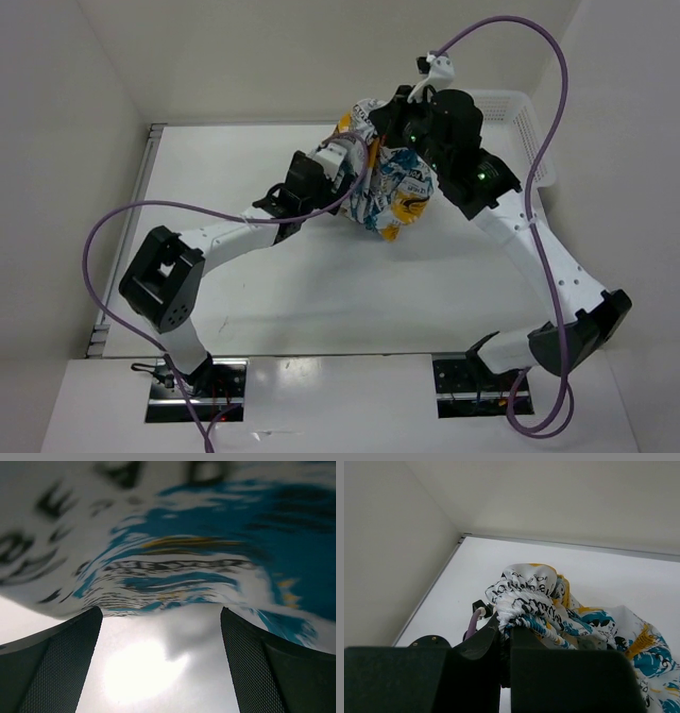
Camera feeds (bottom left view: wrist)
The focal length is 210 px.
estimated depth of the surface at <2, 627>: 0.338 m
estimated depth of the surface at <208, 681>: 0.255 m
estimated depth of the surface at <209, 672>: 0.258 m
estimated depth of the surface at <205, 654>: 0.264 m
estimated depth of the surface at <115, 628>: 0.296 m
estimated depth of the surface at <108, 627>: 0.299 m
